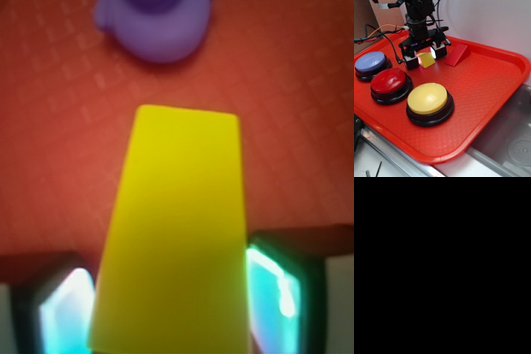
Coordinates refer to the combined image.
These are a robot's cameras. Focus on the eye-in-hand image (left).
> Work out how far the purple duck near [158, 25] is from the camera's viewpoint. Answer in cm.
Its depth is about 6.1 centimetres.
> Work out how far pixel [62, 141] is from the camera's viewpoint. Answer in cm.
Its depth is about 6.9 centimetres.
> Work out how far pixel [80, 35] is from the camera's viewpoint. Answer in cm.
Its depth is about 7.5 centimetres.
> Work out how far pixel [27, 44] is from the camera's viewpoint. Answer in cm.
Its depth is about 7.3 centimetres.
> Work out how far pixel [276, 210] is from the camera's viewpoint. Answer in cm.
Its depth is about 7.0 centimetres.
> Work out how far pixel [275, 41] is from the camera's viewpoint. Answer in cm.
Its depth is about 7.8 centimetres.
